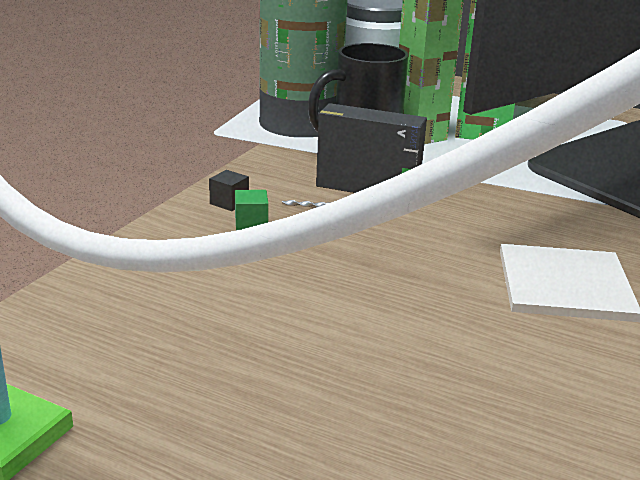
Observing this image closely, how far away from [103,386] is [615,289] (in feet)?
1.201

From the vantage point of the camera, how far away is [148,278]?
629 mm

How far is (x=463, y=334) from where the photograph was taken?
1.904 feet

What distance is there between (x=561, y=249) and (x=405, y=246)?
0.122m

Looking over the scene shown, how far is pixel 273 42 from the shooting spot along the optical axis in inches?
33.57

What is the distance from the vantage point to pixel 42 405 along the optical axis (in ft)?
1.560

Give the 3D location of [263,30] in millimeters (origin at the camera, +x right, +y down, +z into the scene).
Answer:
(-57, -210, 861)

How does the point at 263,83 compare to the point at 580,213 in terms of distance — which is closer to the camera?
the point at 580,213

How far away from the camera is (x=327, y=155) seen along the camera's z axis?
0.766 meters

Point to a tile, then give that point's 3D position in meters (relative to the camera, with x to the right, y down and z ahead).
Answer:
(567, 283), at (0.182, 0.032, 0.632)

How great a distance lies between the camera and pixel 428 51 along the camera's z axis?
0.835 m

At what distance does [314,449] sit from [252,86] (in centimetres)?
311.5

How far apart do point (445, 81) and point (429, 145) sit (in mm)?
67

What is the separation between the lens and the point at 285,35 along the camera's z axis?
842mm

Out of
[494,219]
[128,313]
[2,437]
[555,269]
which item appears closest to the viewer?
[2,437]

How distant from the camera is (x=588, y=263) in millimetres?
660

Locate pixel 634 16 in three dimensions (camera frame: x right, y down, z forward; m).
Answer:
(0.259, -0.184, 0.709)

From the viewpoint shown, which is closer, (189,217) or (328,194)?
(189,217)
